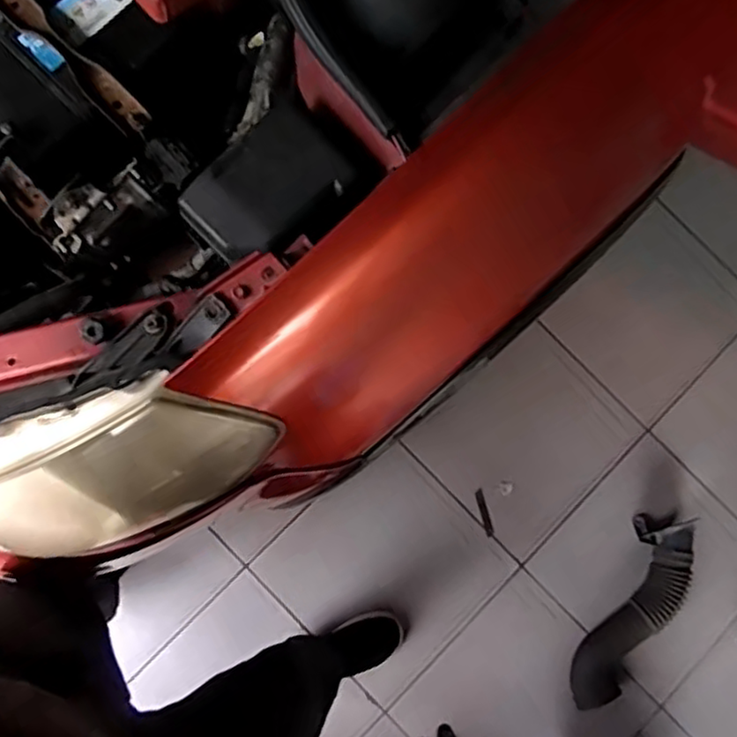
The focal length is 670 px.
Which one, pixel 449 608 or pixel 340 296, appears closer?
pixel 340 296

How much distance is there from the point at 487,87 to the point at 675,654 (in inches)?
51.71

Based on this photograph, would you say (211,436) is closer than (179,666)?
Yes

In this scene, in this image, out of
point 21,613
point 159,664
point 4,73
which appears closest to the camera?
point 4,73

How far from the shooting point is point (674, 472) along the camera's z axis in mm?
1424

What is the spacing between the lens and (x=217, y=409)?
599 mm

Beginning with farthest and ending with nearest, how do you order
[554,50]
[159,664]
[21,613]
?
[159,664], [21,613], [554,50]

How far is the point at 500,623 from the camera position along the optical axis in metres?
1.362

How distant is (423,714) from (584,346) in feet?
2.659

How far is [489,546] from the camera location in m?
1.384

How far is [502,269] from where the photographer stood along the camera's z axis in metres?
0.766

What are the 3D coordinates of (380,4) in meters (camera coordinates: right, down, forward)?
(0.010, -0.300, 0.550)

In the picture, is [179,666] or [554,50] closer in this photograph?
[554,50]

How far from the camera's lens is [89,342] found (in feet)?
1.961

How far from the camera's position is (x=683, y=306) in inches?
53.48

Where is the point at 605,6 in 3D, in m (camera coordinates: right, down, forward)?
(0.183, -0.280, 0.516)

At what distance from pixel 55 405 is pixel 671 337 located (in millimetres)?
1205

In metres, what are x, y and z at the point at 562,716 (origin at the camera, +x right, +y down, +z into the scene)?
(0.383, 0.686, 1.315)

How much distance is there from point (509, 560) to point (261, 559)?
510 millimetres

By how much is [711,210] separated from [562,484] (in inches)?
27.48

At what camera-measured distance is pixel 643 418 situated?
1414 millimetres

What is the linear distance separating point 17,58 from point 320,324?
36.9 centimetres

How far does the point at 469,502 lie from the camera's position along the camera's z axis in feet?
4.537
